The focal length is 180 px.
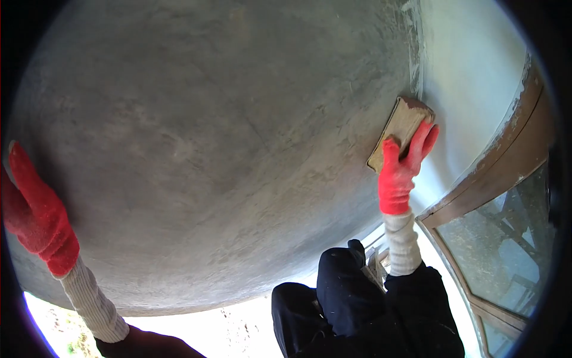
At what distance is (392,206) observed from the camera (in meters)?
0.26

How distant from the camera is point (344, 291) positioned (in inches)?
16.33

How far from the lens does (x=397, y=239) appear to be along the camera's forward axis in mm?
272

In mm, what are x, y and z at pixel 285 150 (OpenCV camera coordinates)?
(4, -34, 184)

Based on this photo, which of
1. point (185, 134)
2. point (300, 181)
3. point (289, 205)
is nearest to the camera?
point (185, 134)

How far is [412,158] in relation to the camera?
227 mm

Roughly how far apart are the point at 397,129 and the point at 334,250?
16.57 inches

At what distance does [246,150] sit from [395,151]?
0.696 ft

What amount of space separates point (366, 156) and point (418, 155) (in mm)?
92

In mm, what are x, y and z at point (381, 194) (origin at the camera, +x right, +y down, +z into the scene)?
(169, 17, 275)

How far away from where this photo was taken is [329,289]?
44.4 cm

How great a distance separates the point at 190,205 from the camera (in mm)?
173

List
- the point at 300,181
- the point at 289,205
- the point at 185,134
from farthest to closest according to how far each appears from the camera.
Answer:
the point at 289,205
the point at 300,181
the point at 185,134

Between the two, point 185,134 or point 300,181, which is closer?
point 185,134

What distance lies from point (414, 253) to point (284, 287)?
49.3 centimetres

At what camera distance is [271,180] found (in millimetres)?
210

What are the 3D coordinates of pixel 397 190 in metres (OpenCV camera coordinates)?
(0.182, 0.009, 0.246)

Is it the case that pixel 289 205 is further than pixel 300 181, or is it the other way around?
pixel 289 205

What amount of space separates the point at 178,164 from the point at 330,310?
0.53m

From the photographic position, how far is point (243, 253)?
34.3cm

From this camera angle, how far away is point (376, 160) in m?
0.28

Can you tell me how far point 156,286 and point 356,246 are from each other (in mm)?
924
